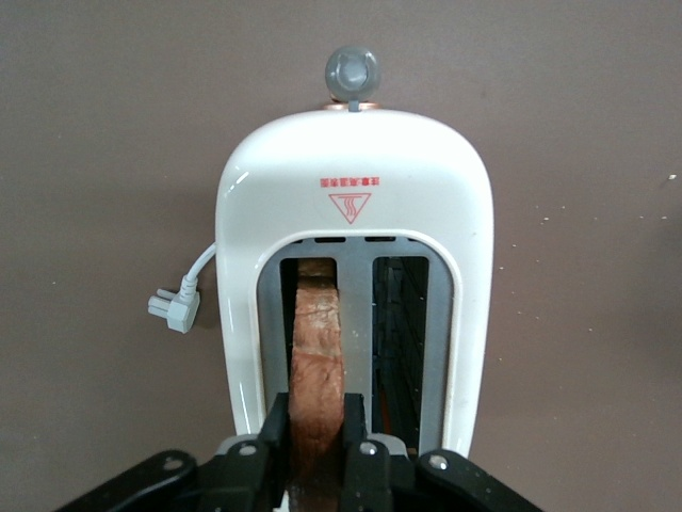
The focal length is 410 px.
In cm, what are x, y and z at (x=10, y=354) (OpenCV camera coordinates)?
(-30.2, 8.5, 37.0)

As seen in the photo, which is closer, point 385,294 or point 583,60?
point 385,294

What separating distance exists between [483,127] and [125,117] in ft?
0.90

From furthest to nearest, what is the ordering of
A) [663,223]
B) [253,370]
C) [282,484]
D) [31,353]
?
1. [31,353]
2. [663,223]
3. [253,370]
4. [282,484]

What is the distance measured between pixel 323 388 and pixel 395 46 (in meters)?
0.26

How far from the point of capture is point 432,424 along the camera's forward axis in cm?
20.9

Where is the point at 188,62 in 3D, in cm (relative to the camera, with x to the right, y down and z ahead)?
(-11.4, -14.4, 29.9)

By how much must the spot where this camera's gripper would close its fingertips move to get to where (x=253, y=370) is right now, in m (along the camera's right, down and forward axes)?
(-0.033, -0.010, 0.030)

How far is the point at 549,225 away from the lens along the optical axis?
0.34m

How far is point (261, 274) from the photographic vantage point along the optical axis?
0.596ft

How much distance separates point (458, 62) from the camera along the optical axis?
0.30 meters

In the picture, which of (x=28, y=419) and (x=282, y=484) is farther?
(x=28, y=419)

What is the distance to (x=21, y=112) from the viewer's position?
1.009 ft

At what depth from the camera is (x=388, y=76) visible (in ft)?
1.00

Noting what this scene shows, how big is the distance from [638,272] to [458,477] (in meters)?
0.34

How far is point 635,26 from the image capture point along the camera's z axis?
0.30m

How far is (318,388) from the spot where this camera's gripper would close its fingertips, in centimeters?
3.4

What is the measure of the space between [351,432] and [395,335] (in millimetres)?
83

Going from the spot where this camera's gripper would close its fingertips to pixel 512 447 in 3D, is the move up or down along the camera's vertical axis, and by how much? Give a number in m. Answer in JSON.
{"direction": "down", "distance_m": 0.127}

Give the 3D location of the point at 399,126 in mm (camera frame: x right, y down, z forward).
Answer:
(22, -54, 167)

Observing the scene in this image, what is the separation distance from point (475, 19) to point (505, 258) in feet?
0.61

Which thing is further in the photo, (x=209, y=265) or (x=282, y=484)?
(x=209, y=265)

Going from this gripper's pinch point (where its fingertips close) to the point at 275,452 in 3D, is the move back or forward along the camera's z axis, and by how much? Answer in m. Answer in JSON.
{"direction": "back", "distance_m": 0.040}

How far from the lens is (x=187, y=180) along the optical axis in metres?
0.33

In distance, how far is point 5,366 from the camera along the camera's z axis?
1.228 ft

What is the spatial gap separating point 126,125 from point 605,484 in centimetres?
57.0

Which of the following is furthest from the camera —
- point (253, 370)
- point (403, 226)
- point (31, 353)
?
point (31, 353)
